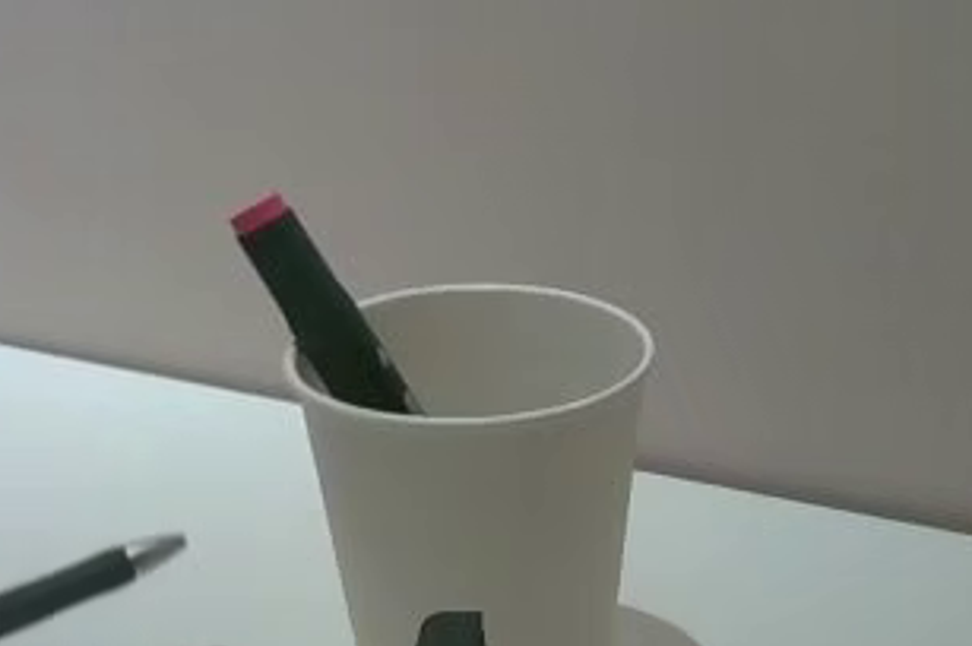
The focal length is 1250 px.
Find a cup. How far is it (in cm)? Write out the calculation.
Position in the image: (482, 501)
Endpoints: (326, 511), (621, 552)
Size in pixels = √((621 − 326)² + (552 − 511)²) = 298 px
True size ≈ 7.2 cm
Depth = focal length × true size ÷ size in pixels = 1250 × 7.2 ÷ 298 = 30.2 cm
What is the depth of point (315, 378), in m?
0.30
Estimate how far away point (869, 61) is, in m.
0.41
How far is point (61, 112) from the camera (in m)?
0.54
